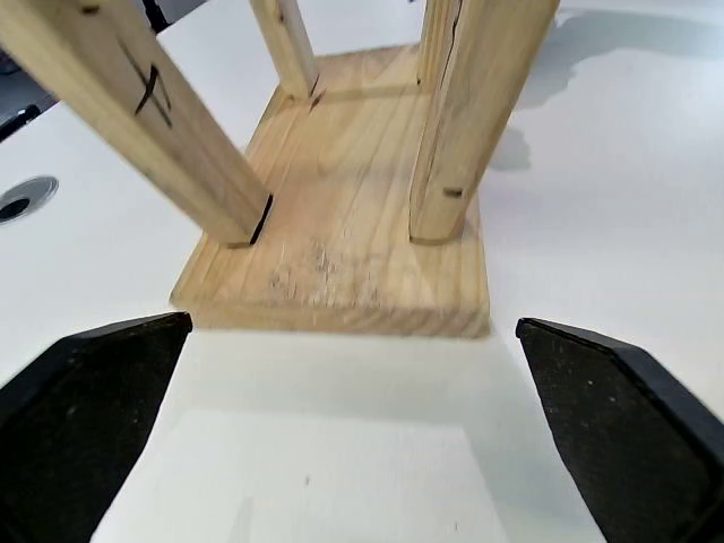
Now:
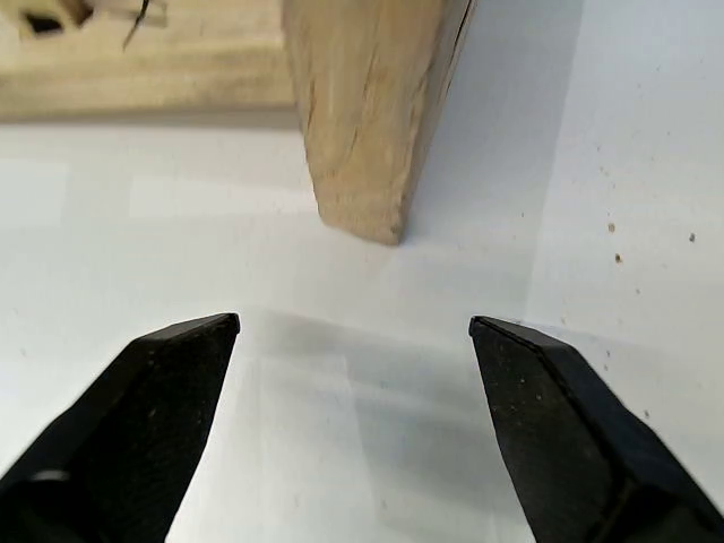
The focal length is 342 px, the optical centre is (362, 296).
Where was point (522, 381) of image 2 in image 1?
on the gripper
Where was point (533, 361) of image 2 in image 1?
on the gripper
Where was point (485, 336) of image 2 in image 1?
on the gripper
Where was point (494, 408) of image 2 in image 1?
on the gripper
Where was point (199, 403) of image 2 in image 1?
on the gripper
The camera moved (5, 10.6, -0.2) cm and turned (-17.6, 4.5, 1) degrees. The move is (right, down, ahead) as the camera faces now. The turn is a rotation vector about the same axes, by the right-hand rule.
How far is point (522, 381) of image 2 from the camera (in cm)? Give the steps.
Same point in image 1: it moves with the camera, so can't triangulate
Depth ≈ 7.4 cm
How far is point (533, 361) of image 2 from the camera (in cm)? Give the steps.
Same point in image 1: it moves with the camera, so can't triangulate
Depth ≈ 6.8 cm
